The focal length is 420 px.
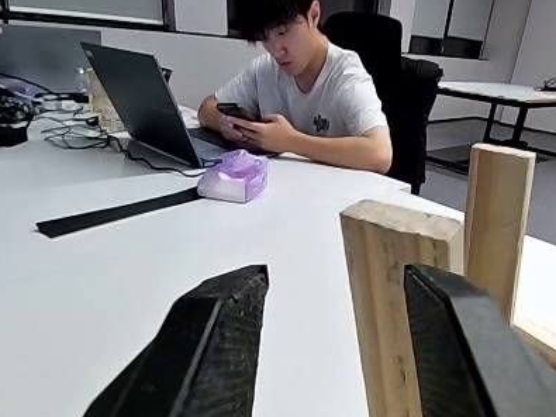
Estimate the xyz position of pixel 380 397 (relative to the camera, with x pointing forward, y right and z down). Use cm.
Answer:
(15.6, 4.0, 7.3)

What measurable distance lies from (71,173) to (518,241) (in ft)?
2.586

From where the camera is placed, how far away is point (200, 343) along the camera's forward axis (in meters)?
0.066

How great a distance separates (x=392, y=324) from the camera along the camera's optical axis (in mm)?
138

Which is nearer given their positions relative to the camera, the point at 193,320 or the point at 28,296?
the point at 193,320

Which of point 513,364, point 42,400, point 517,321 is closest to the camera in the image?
point 513,364

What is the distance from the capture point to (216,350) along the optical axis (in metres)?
0.067

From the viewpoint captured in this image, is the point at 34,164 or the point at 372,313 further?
the point at 34,164

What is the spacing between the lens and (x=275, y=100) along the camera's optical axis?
4.087 feet

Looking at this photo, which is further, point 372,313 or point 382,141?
point 382,141

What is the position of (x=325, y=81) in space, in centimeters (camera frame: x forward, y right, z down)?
(114.4, 12.8, -33.1)

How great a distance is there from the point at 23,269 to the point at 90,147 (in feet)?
1.761

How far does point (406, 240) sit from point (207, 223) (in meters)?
0.564

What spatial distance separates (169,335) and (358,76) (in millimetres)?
1125

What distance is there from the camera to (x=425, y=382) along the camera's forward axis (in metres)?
0.078

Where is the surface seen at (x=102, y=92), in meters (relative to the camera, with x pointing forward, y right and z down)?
(1.136, -0.428, -0.281)

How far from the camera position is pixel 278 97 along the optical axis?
4.070ft

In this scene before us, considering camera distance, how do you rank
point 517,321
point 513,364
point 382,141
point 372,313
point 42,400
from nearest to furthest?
point 513,364, point 372,313, point 42,400, point 517,321, point 382,141

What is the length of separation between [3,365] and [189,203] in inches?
15.48

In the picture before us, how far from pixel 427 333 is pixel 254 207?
2.188ft

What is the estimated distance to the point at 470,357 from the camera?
0.193 ft

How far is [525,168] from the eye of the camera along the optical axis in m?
0.238

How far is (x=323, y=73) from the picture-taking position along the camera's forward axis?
1145mm
